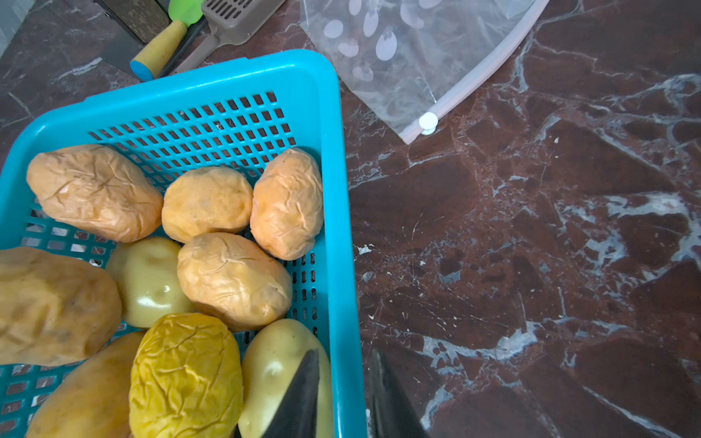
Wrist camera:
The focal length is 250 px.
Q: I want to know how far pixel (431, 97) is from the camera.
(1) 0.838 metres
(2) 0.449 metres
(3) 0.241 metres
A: 3
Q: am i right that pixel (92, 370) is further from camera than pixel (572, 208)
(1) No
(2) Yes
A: 1
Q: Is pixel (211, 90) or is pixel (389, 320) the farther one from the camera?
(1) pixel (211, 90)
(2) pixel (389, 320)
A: 2
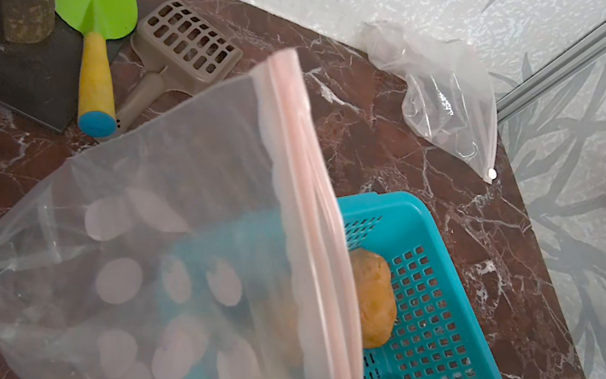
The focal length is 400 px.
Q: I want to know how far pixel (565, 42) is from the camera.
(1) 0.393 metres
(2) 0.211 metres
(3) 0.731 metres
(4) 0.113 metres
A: 3
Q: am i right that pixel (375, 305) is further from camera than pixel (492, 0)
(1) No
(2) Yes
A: 1
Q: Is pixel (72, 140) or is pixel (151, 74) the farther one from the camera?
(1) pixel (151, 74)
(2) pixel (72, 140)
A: 1
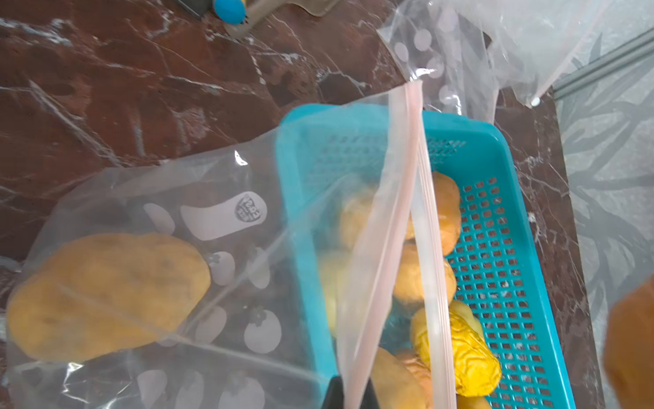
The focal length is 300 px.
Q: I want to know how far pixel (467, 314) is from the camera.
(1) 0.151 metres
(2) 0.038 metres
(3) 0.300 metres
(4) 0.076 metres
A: 3
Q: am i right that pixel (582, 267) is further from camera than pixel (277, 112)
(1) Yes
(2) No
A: 1
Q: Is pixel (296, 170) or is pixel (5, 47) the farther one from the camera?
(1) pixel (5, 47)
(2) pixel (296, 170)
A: 1
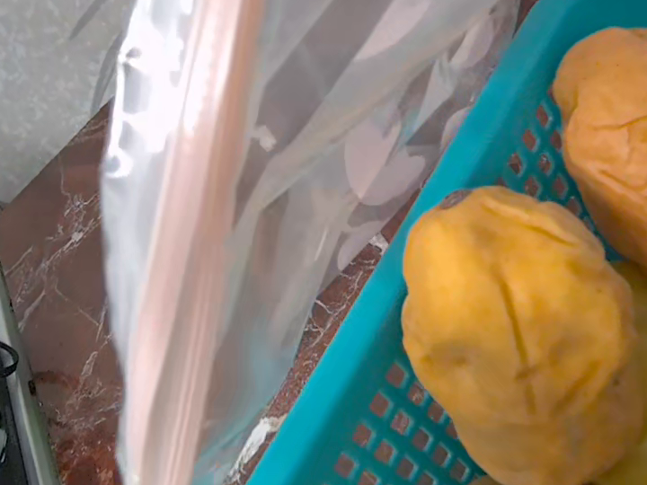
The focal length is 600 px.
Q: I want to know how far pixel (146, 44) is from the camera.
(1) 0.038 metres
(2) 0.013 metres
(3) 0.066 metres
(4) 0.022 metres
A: 3
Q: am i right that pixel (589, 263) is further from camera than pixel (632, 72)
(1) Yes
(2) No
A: 2
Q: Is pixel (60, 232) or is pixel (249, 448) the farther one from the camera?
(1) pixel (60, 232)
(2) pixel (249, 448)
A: 1
